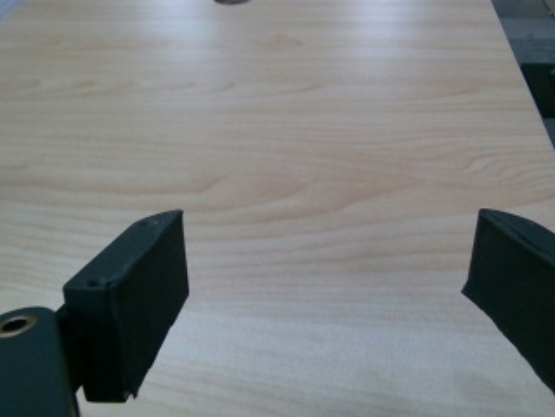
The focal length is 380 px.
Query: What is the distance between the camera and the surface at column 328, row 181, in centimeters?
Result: 22.5 centimeters.
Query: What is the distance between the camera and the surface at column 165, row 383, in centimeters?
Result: 16.4 centimeters.
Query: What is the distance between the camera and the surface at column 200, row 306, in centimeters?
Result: 18.4 centimeters.
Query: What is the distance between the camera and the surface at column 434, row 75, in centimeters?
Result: 27.9 centimeters.
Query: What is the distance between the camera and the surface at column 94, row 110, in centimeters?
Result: 29.0 centimeters.
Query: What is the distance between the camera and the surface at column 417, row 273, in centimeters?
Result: 18.3 centimeters.
